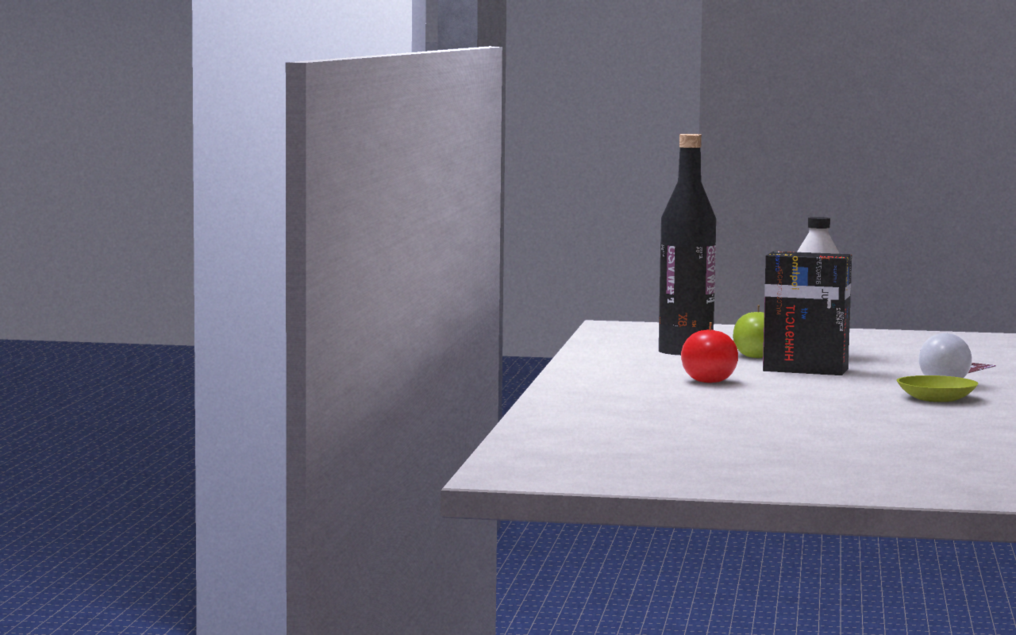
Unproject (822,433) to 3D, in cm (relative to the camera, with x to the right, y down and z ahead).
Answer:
(35.2, 13.0, 252.3)

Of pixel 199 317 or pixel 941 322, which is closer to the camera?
pixel 199 317

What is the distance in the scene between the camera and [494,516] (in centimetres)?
220.5

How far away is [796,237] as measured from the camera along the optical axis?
7.412 meters

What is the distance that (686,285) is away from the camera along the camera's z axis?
3082 millimetres

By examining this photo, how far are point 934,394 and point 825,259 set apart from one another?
0.281m

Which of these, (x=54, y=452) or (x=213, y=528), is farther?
(x=54, y=452)

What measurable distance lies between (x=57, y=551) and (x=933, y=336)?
8.049 feet

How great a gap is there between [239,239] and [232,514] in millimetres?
497

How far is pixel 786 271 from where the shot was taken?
2.939m

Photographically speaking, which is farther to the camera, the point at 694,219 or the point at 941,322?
the point at 941,322

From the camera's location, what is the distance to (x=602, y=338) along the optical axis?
3250 mm

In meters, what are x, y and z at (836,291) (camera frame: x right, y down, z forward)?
(0.426, -0.033, 2.924)

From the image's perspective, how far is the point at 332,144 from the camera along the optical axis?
2290 mm

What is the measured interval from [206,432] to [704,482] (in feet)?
6.318

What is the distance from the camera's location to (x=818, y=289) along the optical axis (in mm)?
2930

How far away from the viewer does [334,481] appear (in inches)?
92.38

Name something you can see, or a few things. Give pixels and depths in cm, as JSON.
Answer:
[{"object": "bowl", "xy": [937, 387], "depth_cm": 271.6}, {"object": "box", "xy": [806, 313], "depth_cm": 293.9}]
